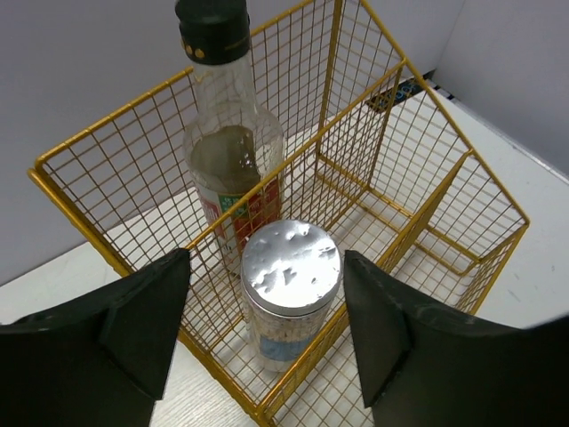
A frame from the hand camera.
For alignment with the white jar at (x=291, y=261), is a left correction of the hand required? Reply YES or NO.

NO

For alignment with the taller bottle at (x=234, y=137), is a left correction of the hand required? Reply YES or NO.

YES

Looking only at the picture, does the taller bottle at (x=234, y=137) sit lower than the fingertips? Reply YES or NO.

NO.

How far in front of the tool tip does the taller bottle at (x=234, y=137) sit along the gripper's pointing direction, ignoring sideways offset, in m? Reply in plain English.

Projected onto the approach axis, the distance from the fingertips to the taller bottle at (x=234, y=137) comes to 0.081 meters.

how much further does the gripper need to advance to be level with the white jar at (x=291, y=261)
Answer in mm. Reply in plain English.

For the fingertips to be even with the white jar at (x=291, y=261), the arm must advance 23 millimeters.

